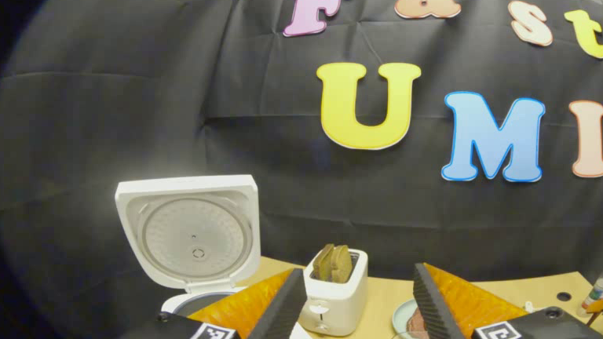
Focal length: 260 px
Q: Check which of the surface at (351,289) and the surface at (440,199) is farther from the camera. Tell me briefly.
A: the surface at (440,199)
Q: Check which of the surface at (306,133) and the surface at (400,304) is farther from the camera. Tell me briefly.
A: the surface at (306,133)
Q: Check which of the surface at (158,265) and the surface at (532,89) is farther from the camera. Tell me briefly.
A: the surface at (532,89)
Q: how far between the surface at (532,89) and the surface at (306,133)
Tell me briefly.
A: The distance is about 80.9 centimetres.
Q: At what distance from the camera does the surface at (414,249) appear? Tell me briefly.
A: Looks like 74.5 centimetres.
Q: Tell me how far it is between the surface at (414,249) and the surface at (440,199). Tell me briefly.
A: Roughly 21.6 centimetres in a straight line.
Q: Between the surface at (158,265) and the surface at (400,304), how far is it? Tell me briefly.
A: roughly 62.9 centimetres
